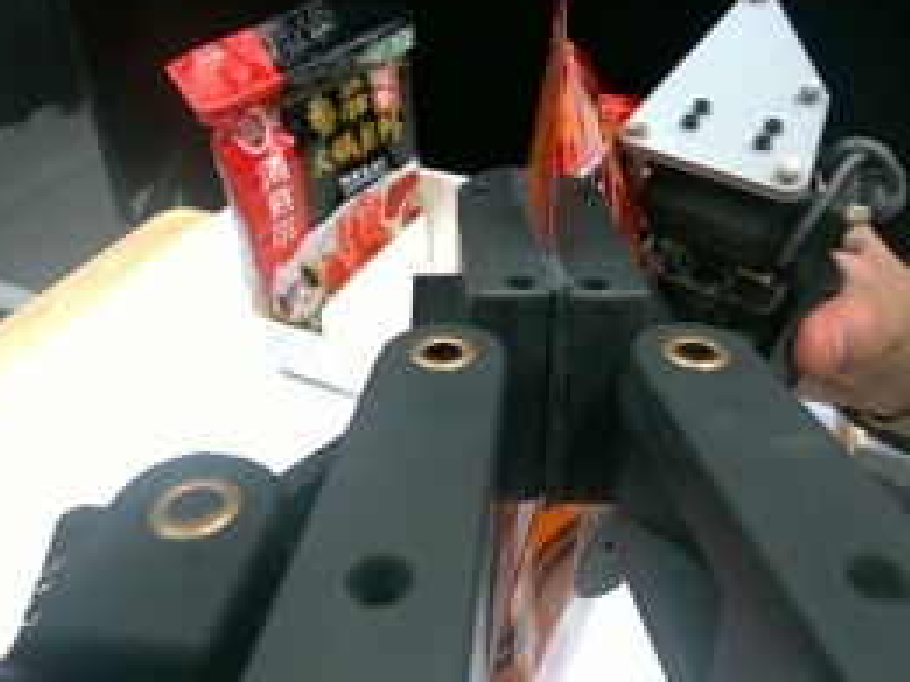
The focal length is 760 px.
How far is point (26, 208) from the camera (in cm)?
202.3
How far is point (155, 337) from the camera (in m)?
0.532
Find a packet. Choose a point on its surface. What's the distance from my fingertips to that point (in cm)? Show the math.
Where the fingertips would meet: pixel (509, 230), depth ≈ 10.8 cm
Packet: pixel (292, 85), depth ≈ 41.5 cm
Forward = object depth - fingertip depth = 41.5 - 10.8 = 30.7 cm
Right of the fingertips ≈ -10.5 cm
Down from the fingertips ≈ -9.2 cm
Distance = sqrt(forward^2 + right^2 + down^2) = sqrt(30.7^2 + (-10.5)^2 + (-9.2)^2) = 33.7 cm
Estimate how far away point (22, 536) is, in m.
0.397
